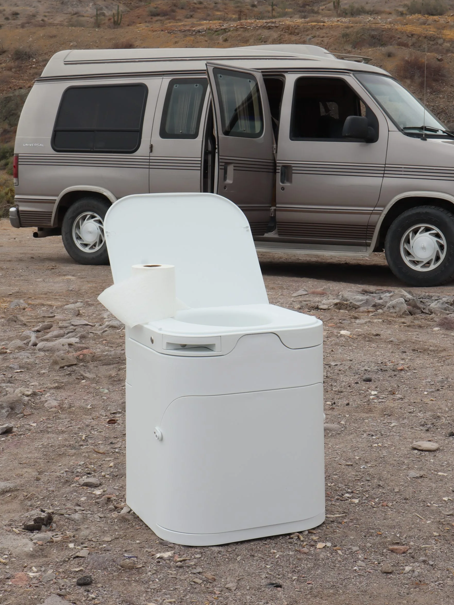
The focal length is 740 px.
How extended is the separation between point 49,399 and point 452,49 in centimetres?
3554

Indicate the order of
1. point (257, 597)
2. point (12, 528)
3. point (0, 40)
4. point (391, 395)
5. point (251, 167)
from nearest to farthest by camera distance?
point (257, 597) → point (12, 528) → point (391, 395) → point (251, 167) → point (0, 40)

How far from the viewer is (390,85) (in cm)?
800

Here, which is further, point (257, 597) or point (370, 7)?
point (370, 7)

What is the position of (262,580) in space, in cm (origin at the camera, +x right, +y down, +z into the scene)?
(11, 90, 238)

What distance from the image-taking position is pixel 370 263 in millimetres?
9668

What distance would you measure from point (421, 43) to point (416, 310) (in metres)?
33.2

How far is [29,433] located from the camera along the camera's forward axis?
373cm

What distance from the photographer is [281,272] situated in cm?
877

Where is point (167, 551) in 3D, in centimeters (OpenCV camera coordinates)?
(-21, 86, 255)

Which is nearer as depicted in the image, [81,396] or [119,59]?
[81,396]

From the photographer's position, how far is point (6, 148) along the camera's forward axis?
29173 mm

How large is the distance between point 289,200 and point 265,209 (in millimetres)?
274

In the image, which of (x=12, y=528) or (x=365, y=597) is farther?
(x=12, y=528)

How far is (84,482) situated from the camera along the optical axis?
10.3 feet

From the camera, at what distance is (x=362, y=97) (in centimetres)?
763

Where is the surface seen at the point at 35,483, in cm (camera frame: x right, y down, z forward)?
(-81, 76, 314)

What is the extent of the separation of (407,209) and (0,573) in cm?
613

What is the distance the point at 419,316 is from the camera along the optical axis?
6294 mm

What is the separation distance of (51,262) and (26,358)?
15.4 feet

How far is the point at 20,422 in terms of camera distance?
12.7 ft

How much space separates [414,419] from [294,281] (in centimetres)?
400

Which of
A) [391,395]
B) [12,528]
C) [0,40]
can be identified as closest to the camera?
[12,528]
